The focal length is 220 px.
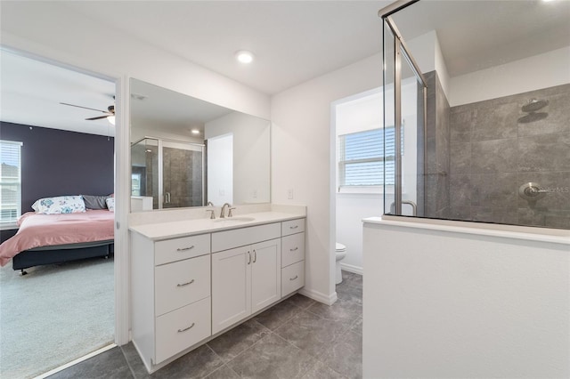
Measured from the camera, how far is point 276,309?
2152 millimetres

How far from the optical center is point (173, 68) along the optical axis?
6.47 feet

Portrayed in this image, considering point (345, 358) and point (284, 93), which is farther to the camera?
point (284, 93)

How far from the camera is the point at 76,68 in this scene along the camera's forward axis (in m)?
1.50

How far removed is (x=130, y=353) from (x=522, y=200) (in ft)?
9.36

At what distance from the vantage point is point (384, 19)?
127cm

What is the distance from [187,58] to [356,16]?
4.88ft

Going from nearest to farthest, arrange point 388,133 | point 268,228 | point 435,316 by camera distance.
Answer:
point 435,316, point 388,133, point 268,228

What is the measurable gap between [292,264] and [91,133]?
19.5 ft

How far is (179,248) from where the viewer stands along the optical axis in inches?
57.5

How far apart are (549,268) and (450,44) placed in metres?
1.78

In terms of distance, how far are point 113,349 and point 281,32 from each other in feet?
8.83

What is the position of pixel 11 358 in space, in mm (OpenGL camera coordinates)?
(-1856, -1144, -1489)

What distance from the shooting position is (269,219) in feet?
7.11

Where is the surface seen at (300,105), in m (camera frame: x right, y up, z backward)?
(0.18, 0.97, -2.53)

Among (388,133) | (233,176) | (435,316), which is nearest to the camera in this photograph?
(435,316)

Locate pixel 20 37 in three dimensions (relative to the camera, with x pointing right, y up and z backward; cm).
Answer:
(-159, 92, -132)

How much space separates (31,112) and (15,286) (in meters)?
3.00

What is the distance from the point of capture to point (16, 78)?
259cm

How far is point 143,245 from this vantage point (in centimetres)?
150

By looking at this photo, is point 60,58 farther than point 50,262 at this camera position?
No

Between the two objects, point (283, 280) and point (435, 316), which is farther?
point (283, 280)

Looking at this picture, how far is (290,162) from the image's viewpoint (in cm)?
263
